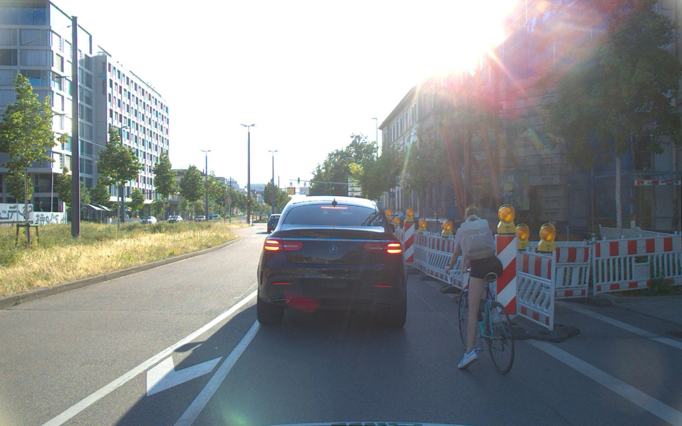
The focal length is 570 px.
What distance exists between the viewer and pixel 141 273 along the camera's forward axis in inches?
548

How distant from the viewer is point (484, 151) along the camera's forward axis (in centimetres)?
1760

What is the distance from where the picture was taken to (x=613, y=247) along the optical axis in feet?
34.3

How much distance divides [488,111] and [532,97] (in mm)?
2493

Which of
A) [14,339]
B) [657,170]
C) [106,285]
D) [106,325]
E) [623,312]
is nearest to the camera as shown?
[14,339]

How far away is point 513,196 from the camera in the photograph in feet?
49.5

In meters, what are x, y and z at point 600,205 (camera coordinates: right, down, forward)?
(7.51, -0.12, 16.96)

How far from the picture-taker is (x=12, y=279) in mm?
10993

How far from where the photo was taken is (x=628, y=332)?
7701 mm

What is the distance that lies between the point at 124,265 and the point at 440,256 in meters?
7.62

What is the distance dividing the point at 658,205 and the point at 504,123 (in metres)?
5.07

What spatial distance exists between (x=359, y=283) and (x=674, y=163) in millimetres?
12908

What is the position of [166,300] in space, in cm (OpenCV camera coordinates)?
(-310, 148, 982)

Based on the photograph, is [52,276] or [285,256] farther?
[52,276]

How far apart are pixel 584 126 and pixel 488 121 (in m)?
3.18

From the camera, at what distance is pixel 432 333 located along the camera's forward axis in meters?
7.49

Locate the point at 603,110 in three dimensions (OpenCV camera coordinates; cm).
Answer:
(523, -192, 1167)

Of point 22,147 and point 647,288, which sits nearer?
point 647,288

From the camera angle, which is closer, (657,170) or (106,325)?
(106,325)

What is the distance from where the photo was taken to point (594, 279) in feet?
38.3

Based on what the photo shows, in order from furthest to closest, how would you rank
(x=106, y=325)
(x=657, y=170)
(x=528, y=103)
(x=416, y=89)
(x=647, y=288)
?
(x=416, y=89)
(x=528, y=103)
(x=657, y=170)
(x=647, y=288)
(x=106, y=325)

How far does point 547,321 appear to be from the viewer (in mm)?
7573

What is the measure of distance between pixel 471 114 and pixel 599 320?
756 cm
